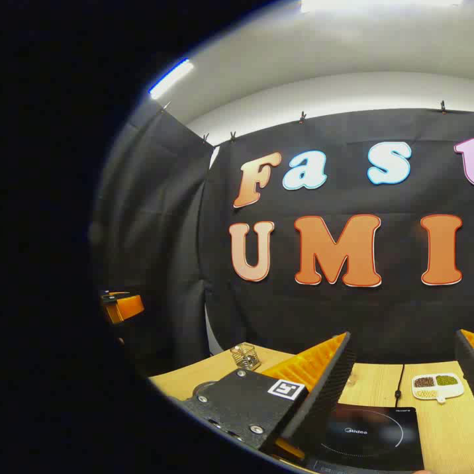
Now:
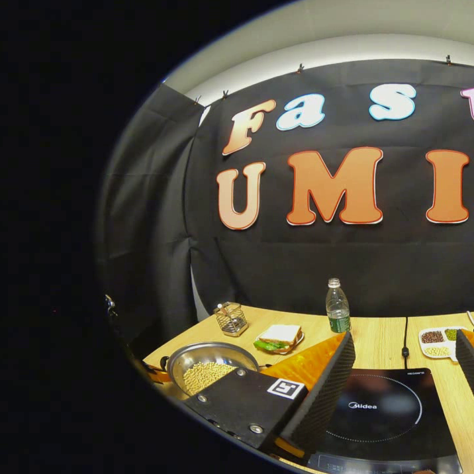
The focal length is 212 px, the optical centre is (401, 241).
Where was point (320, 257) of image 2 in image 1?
[326, 312]
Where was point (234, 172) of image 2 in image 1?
[245, 227]
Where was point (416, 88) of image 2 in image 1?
[411, 146]
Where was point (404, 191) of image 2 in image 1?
[400, 256]
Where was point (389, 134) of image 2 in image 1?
[386, 199]
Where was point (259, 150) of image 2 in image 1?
[268, 208]
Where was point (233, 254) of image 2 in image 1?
[245, 300]
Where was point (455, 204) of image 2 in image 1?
[448, 267]
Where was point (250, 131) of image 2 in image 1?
[258, 186]
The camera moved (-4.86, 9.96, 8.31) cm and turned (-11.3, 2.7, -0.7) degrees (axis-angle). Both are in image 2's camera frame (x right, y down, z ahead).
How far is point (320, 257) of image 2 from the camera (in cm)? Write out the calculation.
Same point in image 1: (326, 312)
Lens distortion: too large to triangulate
Depth ≈ 72.8 cm
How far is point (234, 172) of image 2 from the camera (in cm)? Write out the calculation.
Same point in image 1: (245, 227)
Lens distortion: too large to triangulate
Depth ≈ 65.6 cm
